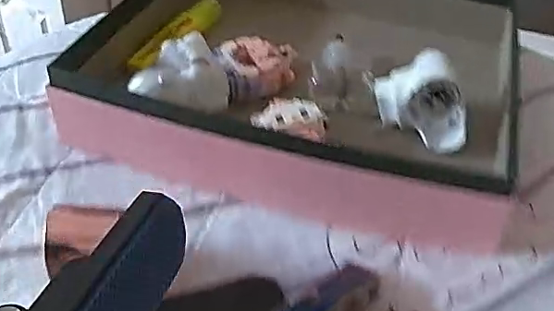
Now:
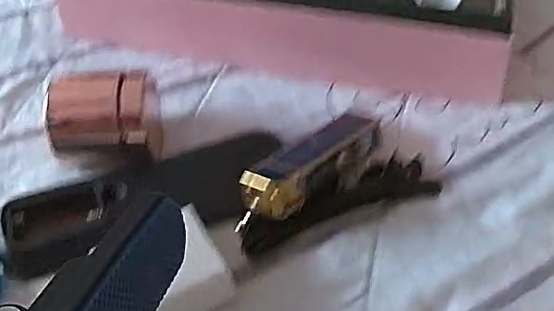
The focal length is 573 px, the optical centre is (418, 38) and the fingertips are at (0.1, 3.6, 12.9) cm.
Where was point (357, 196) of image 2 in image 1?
out of view
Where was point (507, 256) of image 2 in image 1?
out of view
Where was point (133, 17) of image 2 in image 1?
[131, 139]
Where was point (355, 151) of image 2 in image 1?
[353, 306]
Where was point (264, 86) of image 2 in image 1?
[262, 222]
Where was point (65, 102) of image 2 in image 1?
[61, 235]
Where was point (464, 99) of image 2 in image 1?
[462, 248]
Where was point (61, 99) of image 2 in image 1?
[57, 232]
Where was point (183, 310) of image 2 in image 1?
out of view
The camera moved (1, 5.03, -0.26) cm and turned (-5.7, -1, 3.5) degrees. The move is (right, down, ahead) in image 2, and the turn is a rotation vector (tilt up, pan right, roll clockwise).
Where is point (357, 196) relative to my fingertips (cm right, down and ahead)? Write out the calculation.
Same point in image 1: out of view, so can't triangulate
Estimated depth ≈ 24.3 cm
Right of the camera ≈ -2.7 cm
Down from the camera ≈ 6.9 cm
From the fingertips = (right, down, depth) - fingertips = (-2.7, 6.9, 24.3) - (0.1, 3.6, 12.9) = (-2.8, 3.3, 11.4) cm
Would closing now pinch that exact spot? no
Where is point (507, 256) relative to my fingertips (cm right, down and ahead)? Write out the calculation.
Same point in image 1: out of view, so can't triangulate
Estimated depth ≈ 22.9 cm
Right of the camera ≈ 3.8 cm
Down from the camera ≈ 9.3 cm
From the fingertips = (right, down, depth) - fingertips = (3.8, 9.3, 22.9) - (0.1, 3.6, 12.9) = (3.7, 5.7, 10.0) cm
Would closing now pinch that exact spot? no
